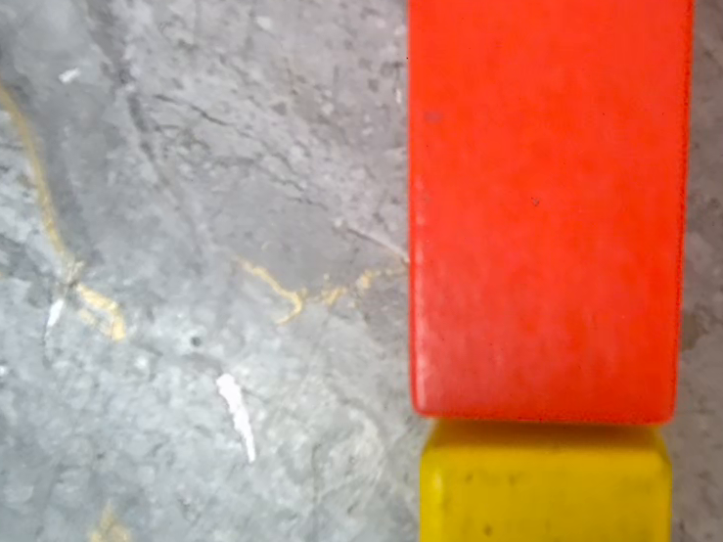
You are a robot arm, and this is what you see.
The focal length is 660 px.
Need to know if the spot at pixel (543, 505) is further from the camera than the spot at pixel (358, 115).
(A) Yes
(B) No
B
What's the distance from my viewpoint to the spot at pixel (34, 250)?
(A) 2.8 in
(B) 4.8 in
B
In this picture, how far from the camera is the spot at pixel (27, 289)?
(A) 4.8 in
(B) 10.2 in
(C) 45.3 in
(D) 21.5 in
A
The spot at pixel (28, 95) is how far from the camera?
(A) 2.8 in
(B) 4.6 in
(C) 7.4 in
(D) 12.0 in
B
